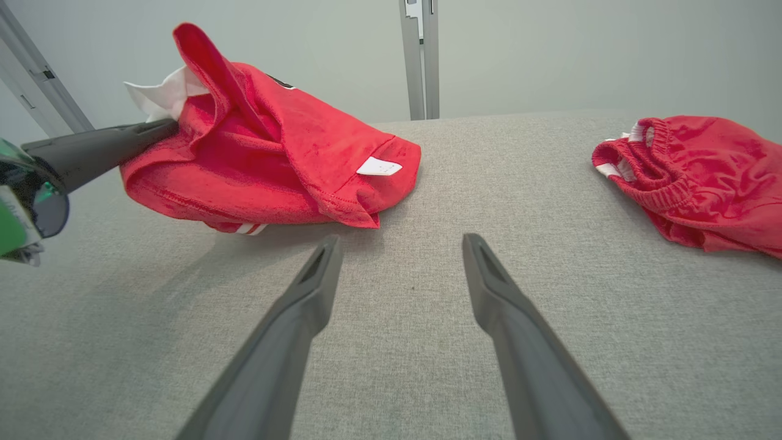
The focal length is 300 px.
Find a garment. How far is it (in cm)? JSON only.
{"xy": [275, 159], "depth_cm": 23.4}
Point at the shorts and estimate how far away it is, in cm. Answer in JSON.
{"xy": [702, 171], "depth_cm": 23.8}
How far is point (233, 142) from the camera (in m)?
0.221
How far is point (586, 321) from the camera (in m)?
0.193
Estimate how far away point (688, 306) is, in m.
0.190
